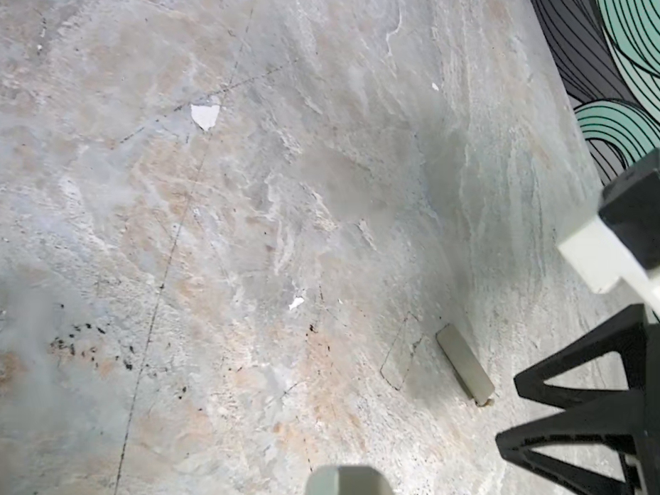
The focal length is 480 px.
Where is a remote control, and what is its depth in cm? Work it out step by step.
Pixel: (465, 366)
Endpoints: (442, 328), (490, 403)
Size in the image = √((490 − 442)² + (403 − 328)²) = 89 px
True size ≈ 6.0 cm
Distance = focal length × true size ÷ size in the image = 480 × 6.0 ÷ 89 = 32.4 cm
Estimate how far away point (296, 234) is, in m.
0.289
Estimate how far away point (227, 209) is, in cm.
26.4
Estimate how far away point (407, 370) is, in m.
0.313
